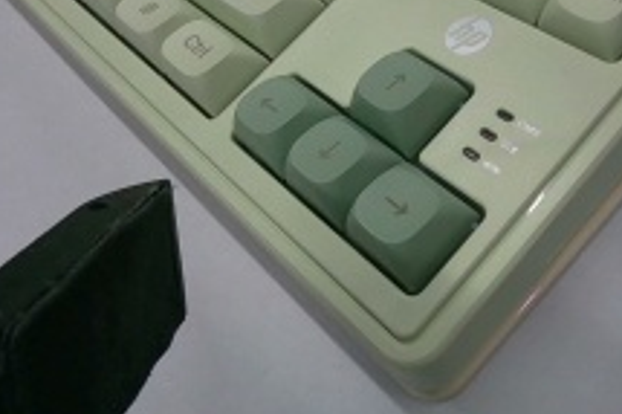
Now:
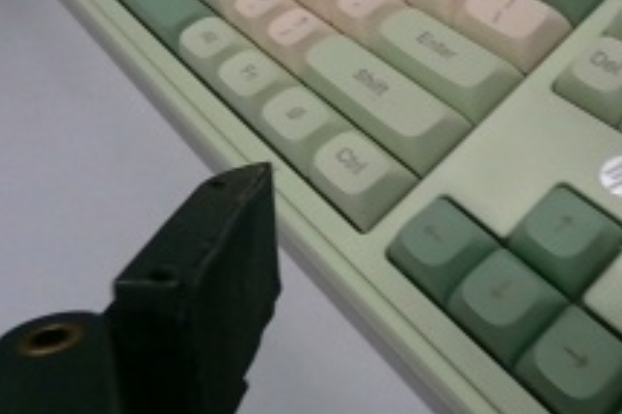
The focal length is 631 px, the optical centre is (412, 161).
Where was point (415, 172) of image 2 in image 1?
[264, 53]
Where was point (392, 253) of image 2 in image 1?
[235, 132]
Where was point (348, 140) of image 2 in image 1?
[197, 27]
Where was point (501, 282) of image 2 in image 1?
[331, 143]
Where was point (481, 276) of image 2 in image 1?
[310, 139]
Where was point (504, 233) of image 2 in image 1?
[346, 101]
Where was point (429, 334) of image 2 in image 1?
[265, 205]
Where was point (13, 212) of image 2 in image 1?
out of view
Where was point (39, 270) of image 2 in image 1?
out of view
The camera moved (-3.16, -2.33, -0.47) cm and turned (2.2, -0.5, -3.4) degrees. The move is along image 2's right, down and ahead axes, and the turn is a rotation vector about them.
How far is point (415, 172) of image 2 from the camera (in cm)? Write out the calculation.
Same point in image 1: (264, 53)
Lens distortion: small
Without the rotation = (264, 53) rotated by (-2.2, 0.5, 3.4) degrees = (277, 70)
Parallax in x = 277 - 415 = -138 px
Pixels from centre = 277 - 412 = -135 px
Depth = (focal length * move right - pixels from centre * move ahead) / parallax = (631 * (-3.16) - (-135) * (-0.47)) / (-138) = (-1993.96 - 63.45) / (-138) = -2057.41 / (-138) = 14.9 cm
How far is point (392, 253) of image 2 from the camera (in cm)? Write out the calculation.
Same point in image 1: (235, 132)
Lens distortion: small
Without the rotation = (235, 132) rotated by (-2.2, 0.5, 3.4) degrees = (242, 146)
Parallax in x = 242 - 392 = -150 px
Pixels from centre = 242 - 412 = -170 px
Depth = (focal length * move right - pixels from centre * move ahead) / parallax = (631 * (-3.16) - (-170) * (-0.47)) / (-150) = (-1993.96 - 79.9) / (-150) = -2073.86 / (-150) = 13.8 cm
